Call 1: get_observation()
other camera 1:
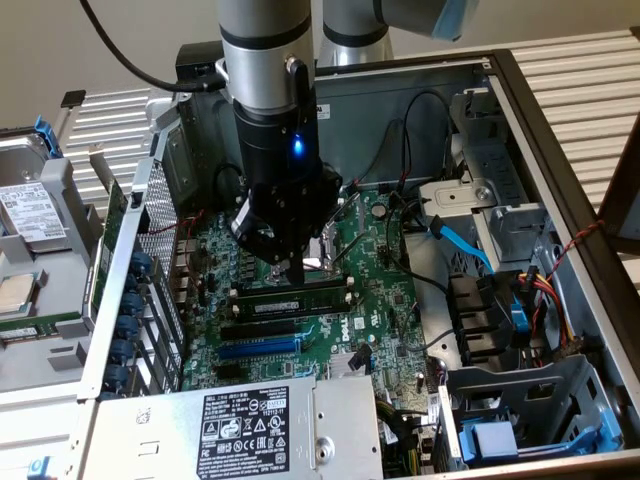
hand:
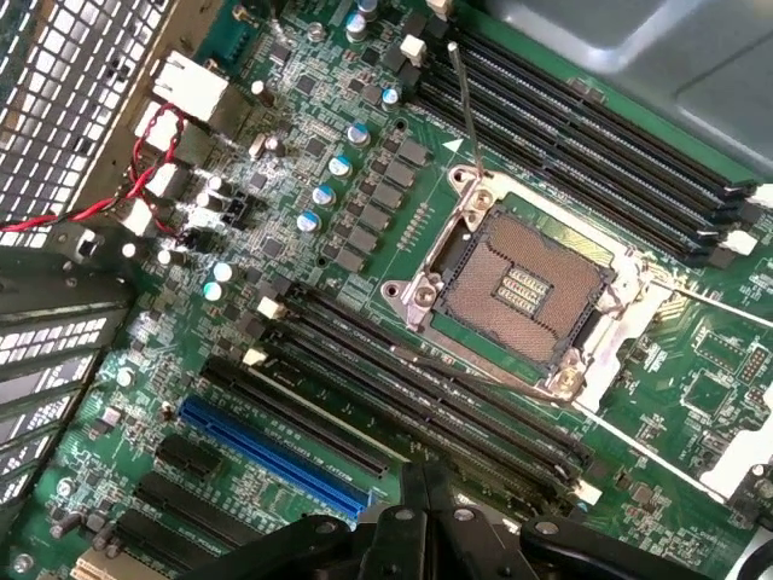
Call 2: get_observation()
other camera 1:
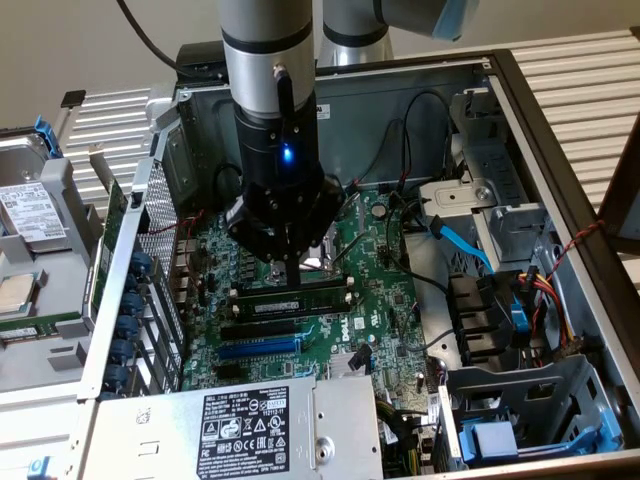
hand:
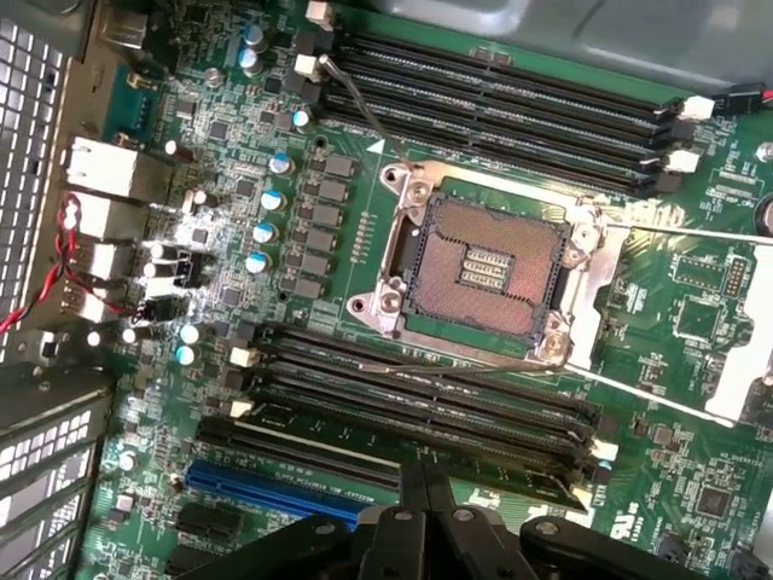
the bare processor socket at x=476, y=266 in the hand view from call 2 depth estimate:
0.199m
